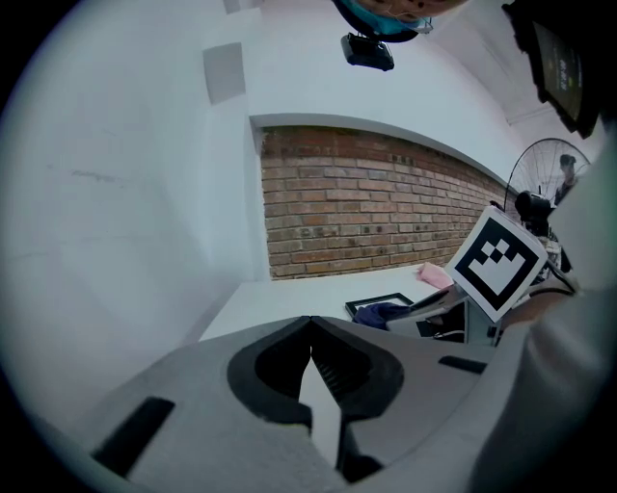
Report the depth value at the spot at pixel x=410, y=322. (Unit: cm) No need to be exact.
About 14 cm.
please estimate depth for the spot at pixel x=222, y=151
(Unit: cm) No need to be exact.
Approximately 42 cm.
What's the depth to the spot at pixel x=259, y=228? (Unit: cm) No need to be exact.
It's about 63 cm away.
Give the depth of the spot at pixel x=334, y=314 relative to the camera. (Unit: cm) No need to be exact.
Roughly 30 cm.
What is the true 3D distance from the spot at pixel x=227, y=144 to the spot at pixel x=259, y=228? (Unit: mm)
My estimate is 360 mm.
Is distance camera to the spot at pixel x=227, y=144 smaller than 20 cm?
No
